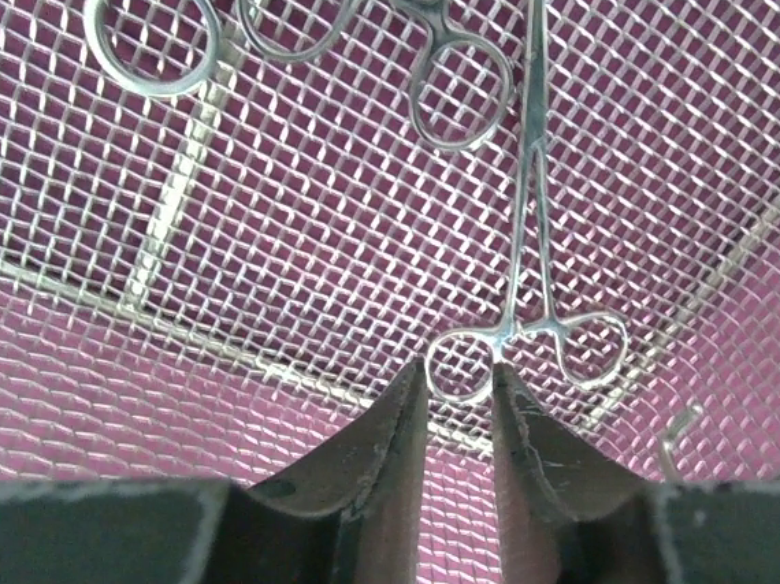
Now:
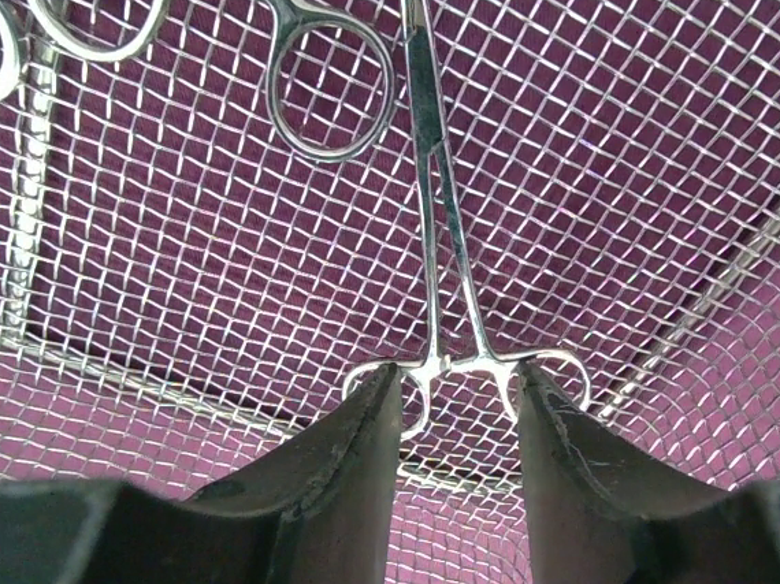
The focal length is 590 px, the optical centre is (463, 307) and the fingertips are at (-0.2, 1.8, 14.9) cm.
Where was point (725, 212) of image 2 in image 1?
[736, 203]
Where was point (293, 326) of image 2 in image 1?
[389, 295]
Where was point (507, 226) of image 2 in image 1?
[575, 210]
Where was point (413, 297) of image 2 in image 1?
[496, 271]
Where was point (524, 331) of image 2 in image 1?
[579, 300]
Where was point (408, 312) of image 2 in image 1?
[488, 284]
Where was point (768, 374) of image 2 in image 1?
[764, 332]
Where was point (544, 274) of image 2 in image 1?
[599, 251]
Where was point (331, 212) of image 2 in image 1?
[440, 195]
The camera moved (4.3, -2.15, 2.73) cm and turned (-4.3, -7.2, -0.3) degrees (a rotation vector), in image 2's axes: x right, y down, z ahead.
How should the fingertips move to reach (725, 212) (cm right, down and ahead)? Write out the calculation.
Same point in image 1: (736, 203)
Lens distortion: small
With the camera's turn undone = (736, 203) rotated by (4.3, 7.2, 0.3) degrees = (839, 149)
Shift in x = 839 − 725 = 114 px
Pixels from centre = 839 − 463 = 376 px
Depth = (focal length × move right − pixels from centre × move ahead) ÷ shift = (590 × 4.3 − 376 × 2.73) ÷ 114 = (2537 − 1026.48) ÷ 114 = 1510.52 ÷ 114 = 13.3 cm
Right of the camera = (x − centre x) × depth ÷ focal length = (725 − 463) × 13.3 ÷ 590 = 5.9 cm
Down from the camera = (y − centre y) × depth ÷ focal length = (212 − 307) × 13.3 ÷ 590 = -2.1 cm
From the fingertips = (right, down, depth) − fingertips = (5.9, -2.1, 13.3) − (-0.2, 1.8, 14.9) = (6.1, -3.9, -1.6) cm
Between the fingers? no
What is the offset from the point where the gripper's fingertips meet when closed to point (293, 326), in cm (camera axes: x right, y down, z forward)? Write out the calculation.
Same point in image 1: (389, 295)
Lens distortion: small
With the camera's turn undone = (389, 295) rotated by (4.3, 7.2, 0.3) degrees = (464, 251)
Shift in x = 464 − 293 = 171 px
Pixels from centre = 464 − 463 = 1 px
Depth = (focal length × move right − pixels from centre × move ahead) ÷ shift = (590 × 4.3 − 1 × 2.73) ÷ 171 = (2537 − 2.73) ÷ 171 = 2534.27 ÷ 171 = 14.8 cm
Right of the camera = (x − centre x) × depth ÷ focal length = (293 − 463) × 14.8 ÷ 590 = -4.3 cm
Down from the camera = (y − centre y) × depth ÷ focal length = (326 − 307) × 14.8 ÷ 590 = 0.5 cm
From the fingertips = (right, down, depth) − fingertips = (-4.3, 0.5, 14.8) − (-0.2, 1.8, 14.9) = (-4.1, -1.3, -0.1) cm
Between the fingers? maybe
